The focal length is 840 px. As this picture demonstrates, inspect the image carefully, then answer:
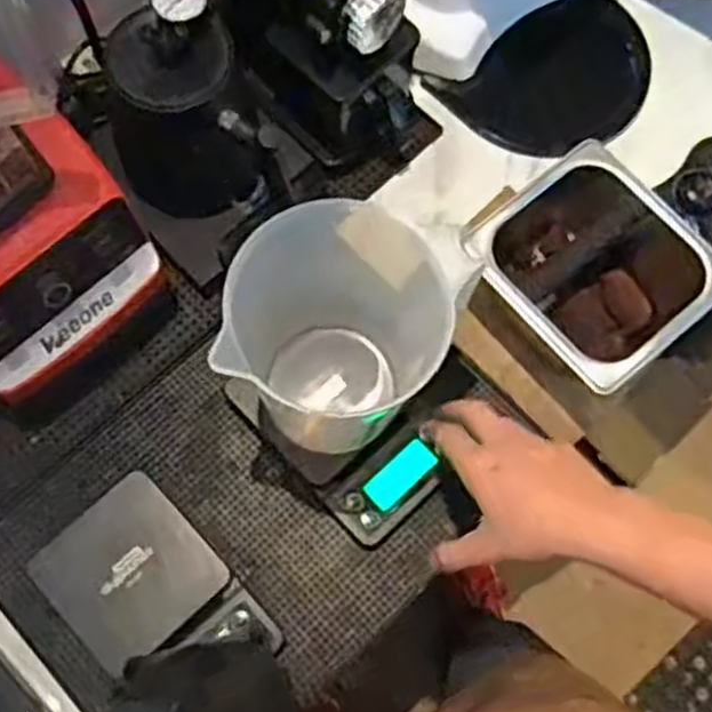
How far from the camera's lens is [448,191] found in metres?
0.83

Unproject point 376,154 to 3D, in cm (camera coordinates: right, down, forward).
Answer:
(1.9, -19.0, 80.4)

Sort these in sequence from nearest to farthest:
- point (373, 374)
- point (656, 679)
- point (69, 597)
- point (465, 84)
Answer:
point (69, 597) → point (373, 374) → point (465, 84) → point (656, 679)

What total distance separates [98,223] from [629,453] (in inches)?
43.96

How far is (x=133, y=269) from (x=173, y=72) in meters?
0.16

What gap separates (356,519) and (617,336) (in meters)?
0.29

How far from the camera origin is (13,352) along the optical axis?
25.56 inches

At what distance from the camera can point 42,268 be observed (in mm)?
630

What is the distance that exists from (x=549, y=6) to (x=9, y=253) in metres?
0.59

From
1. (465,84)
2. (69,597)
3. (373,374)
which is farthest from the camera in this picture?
(465,84)

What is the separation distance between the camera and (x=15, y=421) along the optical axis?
0.73 metres

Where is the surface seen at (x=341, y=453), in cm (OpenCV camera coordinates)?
(-1.3, 8.4, 72.5)

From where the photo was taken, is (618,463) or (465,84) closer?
(465,84)

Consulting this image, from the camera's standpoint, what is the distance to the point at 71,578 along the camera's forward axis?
2.185 ft

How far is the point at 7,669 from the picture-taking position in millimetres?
664

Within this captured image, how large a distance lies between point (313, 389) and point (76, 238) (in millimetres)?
234

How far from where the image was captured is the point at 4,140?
581mm

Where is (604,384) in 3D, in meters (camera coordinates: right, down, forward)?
(0.195, 0.023, 0.678)

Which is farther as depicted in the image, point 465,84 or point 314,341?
point 465,84

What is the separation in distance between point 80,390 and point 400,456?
29.1cm

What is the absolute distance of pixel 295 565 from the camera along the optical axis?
2.349ft

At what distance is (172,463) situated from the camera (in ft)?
2.40

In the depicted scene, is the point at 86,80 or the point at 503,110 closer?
the point at 86,80
